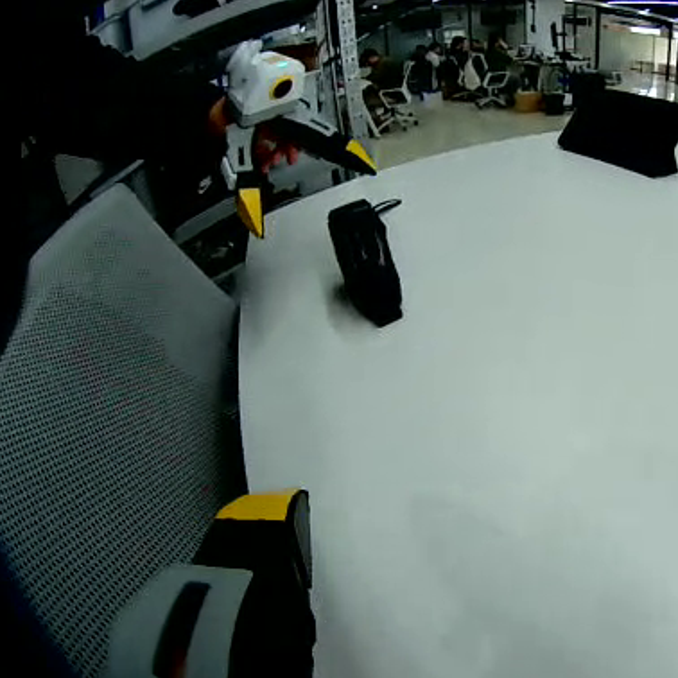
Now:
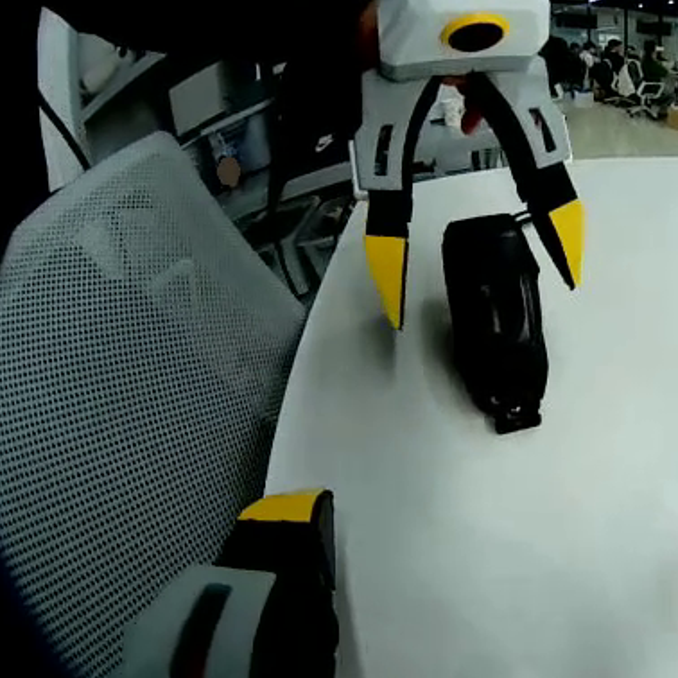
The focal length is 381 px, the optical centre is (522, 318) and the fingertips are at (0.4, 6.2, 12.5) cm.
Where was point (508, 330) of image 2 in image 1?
[371, 257]
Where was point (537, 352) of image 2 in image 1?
[391, 272]
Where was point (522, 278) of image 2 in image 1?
[375, 233]
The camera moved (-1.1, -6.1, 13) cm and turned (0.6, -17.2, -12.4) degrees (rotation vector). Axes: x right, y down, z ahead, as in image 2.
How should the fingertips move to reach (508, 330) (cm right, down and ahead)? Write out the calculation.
In image 1: (371, 257)
Lens distortion: too large to triangulate
Estimated depth ≈ 17.8 cm
Right of the camera = (x − centre x) × depth ÷ focal length = (508 − 522) × 17.8 ÷ 381 = -0.7 cm
Down from the camera = (y − centre y) × depth ÷ focal length = (330 − 318) × 17.8 ÷ 381 = 0.6 cm
Offset = (right, down, depth) − fingertips = (-0.7, 0.6, 17.8) − (0.4, 6.2, 12.5) = (-1.1, -5.6, 5.3) cm
Between the fingers? no
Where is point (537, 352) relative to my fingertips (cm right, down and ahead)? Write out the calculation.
In image 1: (391, 272)
Lens distortion: small
Without the rotation = (391, 272) rotated by (-0.6, 17.2, 12.4) degrees = (521, 265)
Shift in y = 265 − 352 = -87 px
Pixels from centre = 265 − 318 = -53 px
Depth = (focal length × move down − pixels from centre × move ahead) ÷ shift = (381 × (-6.1) − (-53) × 13) ÷ (-87) = (-2324.1 − (-689)) ÷ (-87) = -1635.1 ÷ (-87) = 18.8 cm
Right of the camera = (x − centre x) × depth ÷ focal length = (537 − 522) × 18.8 ÷ 381 = 0.7 cm
Down from the camera = (y − centre y) × depth ÷ focal length = (352 − 318) × 18.8 ÷ 381 = 1.7 cm
Offset = (right, down, depth) − fingertips = (0.7, 1.7, 18.8) − (0.4, 6.2, 12.5) = (0.3, -4.5, 6.3) cm
Between the fingers? no
